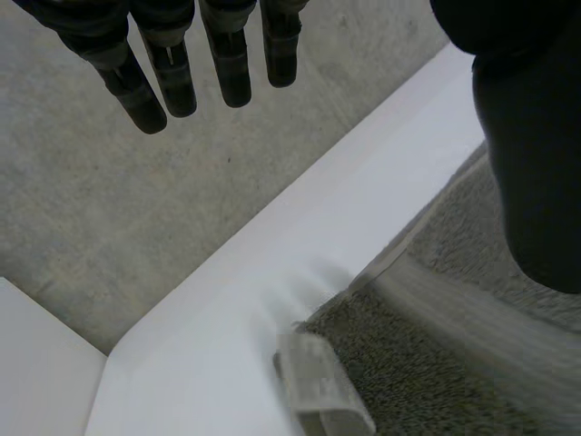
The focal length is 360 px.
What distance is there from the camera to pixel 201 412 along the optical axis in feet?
0.93

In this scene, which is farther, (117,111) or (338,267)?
(117,111)

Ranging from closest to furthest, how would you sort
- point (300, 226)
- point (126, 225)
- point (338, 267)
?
point (338, 267), point (300, 226), point (126, 225)

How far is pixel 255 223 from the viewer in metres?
0.58

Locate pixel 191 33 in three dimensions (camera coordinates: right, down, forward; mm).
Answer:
(-151, -283, 533)

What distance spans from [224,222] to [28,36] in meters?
0.37

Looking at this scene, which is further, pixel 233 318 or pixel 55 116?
pixel 55 116

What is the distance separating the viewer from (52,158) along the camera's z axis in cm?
50.1

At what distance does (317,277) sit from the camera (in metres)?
0.33

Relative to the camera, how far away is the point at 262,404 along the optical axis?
0.808ft

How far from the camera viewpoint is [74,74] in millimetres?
494

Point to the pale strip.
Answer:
(320, 387)

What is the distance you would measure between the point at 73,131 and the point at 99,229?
0.479 ft

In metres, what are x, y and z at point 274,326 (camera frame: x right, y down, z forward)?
(-0.015, 0.093, 0.314)

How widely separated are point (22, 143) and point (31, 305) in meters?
0.23

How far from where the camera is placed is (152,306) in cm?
58.2

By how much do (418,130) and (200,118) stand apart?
1.073 ft

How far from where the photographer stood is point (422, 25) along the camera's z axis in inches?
25.99
